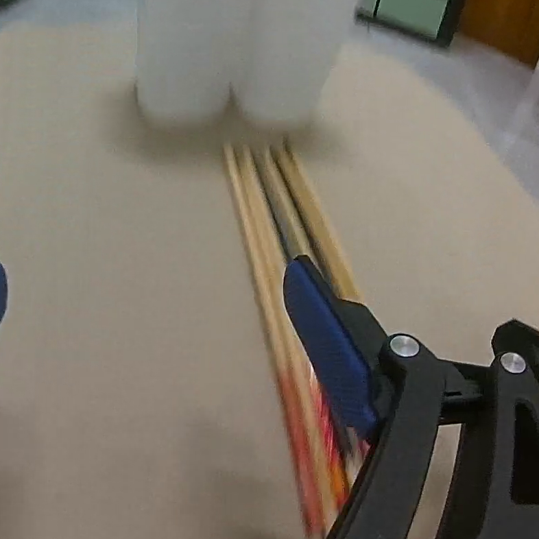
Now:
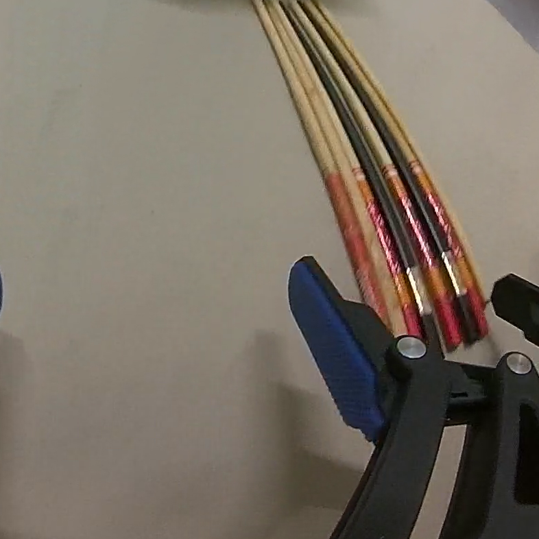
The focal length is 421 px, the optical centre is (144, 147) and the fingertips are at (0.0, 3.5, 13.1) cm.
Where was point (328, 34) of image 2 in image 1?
[299, 200]
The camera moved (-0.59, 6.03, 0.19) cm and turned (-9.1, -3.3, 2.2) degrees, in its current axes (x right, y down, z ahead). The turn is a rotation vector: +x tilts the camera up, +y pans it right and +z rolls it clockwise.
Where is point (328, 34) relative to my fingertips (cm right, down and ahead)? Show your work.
Same point in image 1: (299, 200)
Lens distortion: too large to triangulate
Depth ≈ 24.4 cm
Right of the camera ≈ 11.8 cm
Down from the camera ≈ -7.2 cm
From the fingertips = (right, down, depth) − fingertips = (11.8, -7.2, 24.4) − (0.0, 3.5, 13.1) = (11.8, -10.7, 11.3) cm
Between the fingers? no
